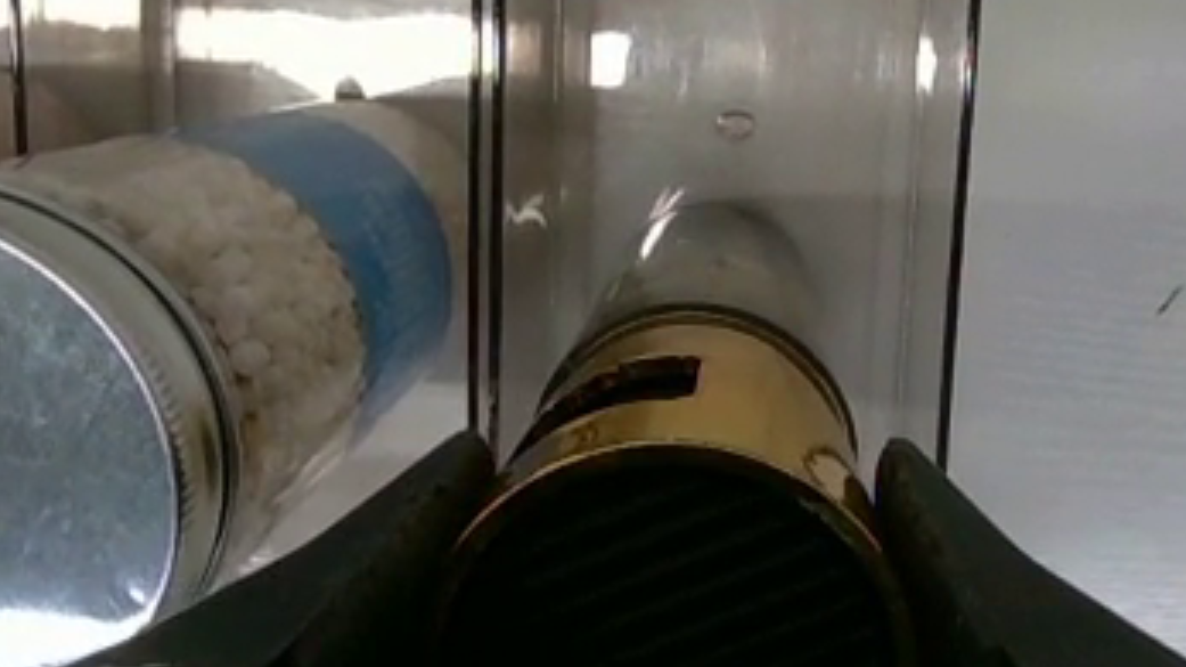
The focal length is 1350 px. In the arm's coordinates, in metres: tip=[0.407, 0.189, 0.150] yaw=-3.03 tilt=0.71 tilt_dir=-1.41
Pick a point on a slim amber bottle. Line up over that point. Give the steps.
Slim amber bottle: at (664, 665)
Going straight down, the gripper lands at: (681, 467)
Gap right in the image ~ 0.002 m
Gap up in the image ~ -0.006 m
Image right, in the arm's axes = (cos(yaw), sin(yaw)) = (cos(-3.03), sin(-3.03)) = (-0.994, -0.111)
Image up, in the arm's axes = (-sin(yaw), cos(yaw)) = (0.111, -0.994)
Move = gap right * image right + gap up * image up = 0.002 * (-0.994, -0.111) + (-0.006) * (0.111, -0.994) = (-0.003, 0.006) m
Goal = tip + move = (0.407, 0.189) + (-0.003, 0.006) = (0.404, 0.195) m
Distance to move = sqrt((-0.003)**2 + 0.006**2) = 0.007 m
Lined up before moving (within 0.02 m)? 0.007 < 0.02, so yes
